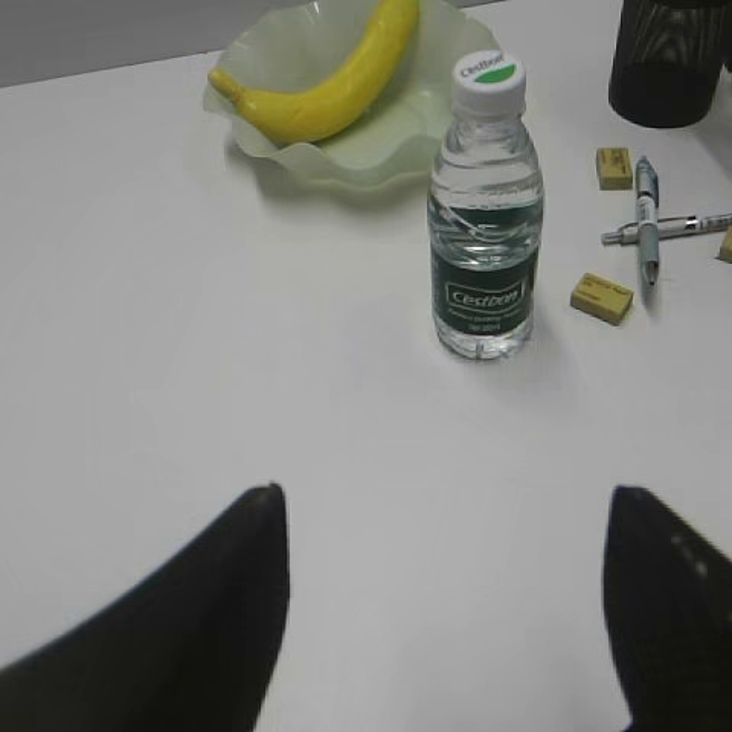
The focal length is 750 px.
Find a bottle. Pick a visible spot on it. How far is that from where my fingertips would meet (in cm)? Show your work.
Where the fingertips would meet: pixel (444, 559), depth ≈ 12.0 cm
Bottle: pixel (485, 179), depth ≈ 34.2 cm
Forward = object depth − fingertip depth = 34.2 − 12.0 = 22.2 cm
Right of the fingertips ≈ 2.4 cm
Down from the fingertips ≈ -10.8 cm
Total distance = √(forward² + right² + down²) = √(22.2² + 2.4² + (-10.8)²) = 24.8 cm
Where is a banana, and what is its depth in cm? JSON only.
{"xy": [310, 115], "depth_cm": 54.5}
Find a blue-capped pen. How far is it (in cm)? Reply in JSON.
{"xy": [645, 179], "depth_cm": 50.6}
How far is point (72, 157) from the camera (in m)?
0.573
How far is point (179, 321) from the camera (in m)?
0.465
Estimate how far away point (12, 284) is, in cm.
49.2
